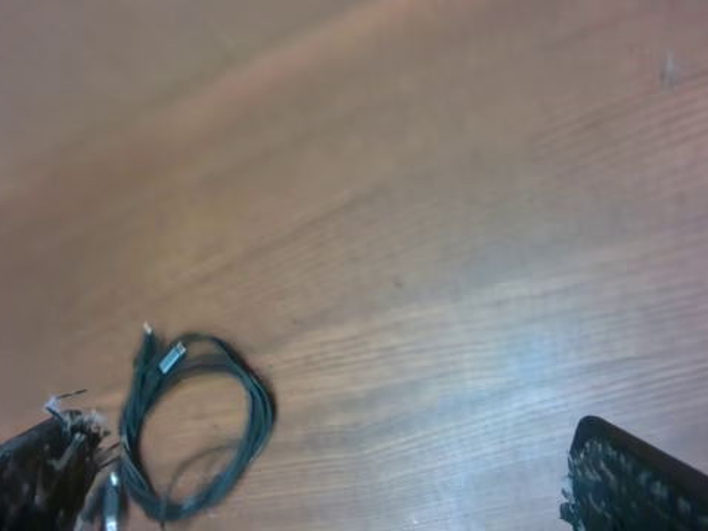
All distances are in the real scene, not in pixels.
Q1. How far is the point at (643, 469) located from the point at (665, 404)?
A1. It's about 259 mm.

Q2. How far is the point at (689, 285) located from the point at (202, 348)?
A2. It's about 372 mm.

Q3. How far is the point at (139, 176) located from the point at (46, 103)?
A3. It's about 172 mm.

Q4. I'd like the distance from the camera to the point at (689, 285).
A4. It's 306 mm away.

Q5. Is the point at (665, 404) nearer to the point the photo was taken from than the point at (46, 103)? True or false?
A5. True.

